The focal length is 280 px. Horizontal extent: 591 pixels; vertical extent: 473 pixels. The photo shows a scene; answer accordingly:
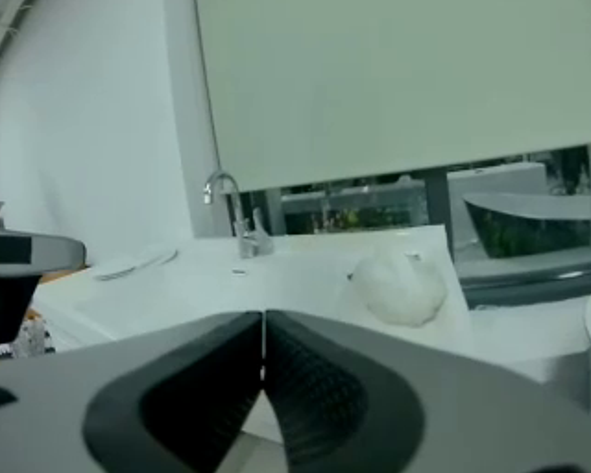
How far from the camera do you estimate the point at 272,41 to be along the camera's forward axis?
2.553 feet

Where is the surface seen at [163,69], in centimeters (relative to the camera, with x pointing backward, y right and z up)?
(-77.4, -45.9, 56.5)

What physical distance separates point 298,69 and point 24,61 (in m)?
2.150

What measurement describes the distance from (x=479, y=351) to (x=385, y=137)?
0.689m

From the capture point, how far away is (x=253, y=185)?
0.979 m

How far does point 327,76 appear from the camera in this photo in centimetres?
76.0

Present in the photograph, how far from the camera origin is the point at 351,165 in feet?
2.721

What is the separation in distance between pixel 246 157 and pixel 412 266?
72.2 centimetres

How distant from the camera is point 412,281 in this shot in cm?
40.5

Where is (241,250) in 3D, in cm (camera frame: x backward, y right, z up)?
(-78.1, -15.2, -4.1)

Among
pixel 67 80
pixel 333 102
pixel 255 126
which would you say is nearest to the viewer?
pixel 333 102

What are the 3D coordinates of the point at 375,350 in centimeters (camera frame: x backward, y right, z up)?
(-8.4, 2.4, -3.5)

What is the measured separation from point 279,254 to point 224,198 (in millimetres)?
431

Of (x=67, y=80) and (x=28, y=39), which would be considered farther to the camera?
(x=28, y=39)

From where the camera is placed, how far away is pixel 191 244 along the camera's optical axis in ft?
3.001

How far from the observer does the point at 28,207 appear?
1565mm

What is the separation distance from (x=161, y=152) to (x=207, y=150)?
17.7 centimetres

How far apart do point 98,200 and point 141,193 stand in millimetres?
343

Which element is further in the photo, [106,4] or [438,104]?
[106,4]

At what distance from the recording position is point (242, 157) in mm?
960

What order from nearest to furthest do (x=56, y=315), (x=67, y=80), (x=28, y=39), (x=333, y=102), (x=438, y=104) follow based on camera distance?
(x=56, y=315), (x=438, y=104), (x=333, y=102), (x=67, y=80), (x=28, y=39)

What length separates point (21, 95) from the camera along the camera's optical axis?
130.3 cm

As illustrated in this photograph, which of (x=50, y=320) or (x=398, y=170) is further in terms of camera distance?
(x=398, y=170)
